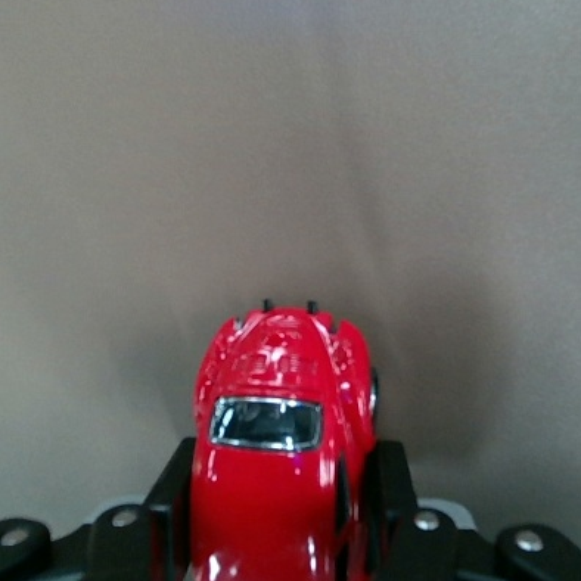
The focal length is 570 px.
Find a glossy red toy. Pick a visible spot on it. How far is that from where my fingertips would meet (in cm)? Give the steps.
Where the fingertips would meet: pixel (294, 472), depth ≈ 16.4 cm
Glossy red toy: pixel (285, 391), depth ≈ 12.8 cm
Ahead = object depth − fingertip depth = 12.8 − 16.4 = -3.6 cm
Right of the fingertips ≈ 0.0 cm
Down from the fingertips ≈ -3.1 cm
Distance = √(ahead² + right² + down²) = √((-3.6)² + 0.0² + (-3.1)²) = 4.8 cm
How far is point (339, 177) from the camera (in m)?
0.143
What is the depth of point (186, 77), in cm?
14.7
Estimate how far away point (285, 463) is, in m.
0.125
